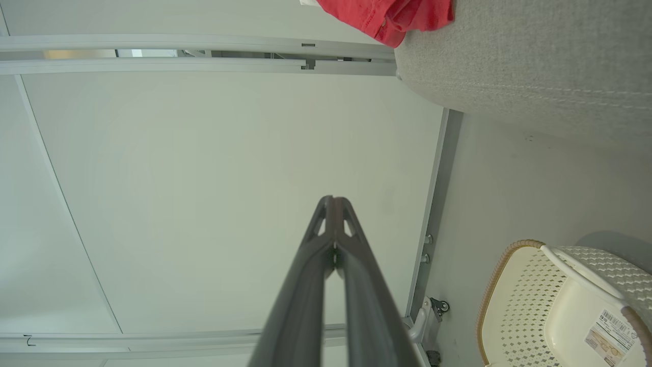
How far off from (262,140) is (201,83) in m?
0.215

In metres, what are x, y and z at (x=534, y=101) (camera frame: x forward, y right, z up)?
(0.186, 0.160, 0.063)

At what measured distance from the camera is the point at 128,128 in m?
0.680

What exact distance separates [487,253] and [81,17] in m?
1.204

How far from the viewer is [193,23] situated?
0.607m

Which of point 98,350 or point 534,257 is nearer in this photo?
point 534,257

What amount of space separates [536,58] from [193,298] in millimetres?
1112

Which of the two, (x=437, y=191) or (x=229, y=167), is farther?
(x=437, y=191)

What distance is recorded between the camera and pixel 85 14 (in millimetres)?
570

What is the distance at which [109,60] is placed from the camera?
0.612 meters

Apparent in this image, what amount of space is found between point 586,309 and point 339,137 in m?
0.635

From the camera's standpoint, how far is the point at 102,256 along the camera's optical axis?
32.26 inches

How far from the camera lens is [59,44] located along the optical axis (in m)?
0.582

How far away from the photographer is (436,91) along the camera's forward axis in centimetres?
33.7

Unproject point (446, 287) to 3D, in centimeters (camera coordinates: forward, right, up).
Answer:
(86.2, 41.9, -36.3)

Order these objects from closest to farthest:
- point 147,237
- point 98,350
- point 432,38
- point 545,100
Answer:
point 545,100 → point 432,38 → point 147,237 → point 98,350

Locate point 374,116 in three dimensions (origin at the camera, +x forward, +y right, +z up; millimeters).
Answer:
(726, 141, 196)

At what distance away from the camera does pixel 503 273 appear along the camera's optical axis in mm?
437

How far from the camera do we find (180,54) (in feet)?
2.083

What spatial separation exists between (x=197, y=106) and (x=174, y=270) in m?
0.582

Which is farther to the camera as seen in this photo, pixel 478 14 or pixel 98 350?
pixel 98 350

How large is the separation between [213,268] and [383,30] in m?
0.886

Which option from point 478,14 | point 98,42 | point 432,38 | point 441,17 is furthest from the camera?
point 98,42
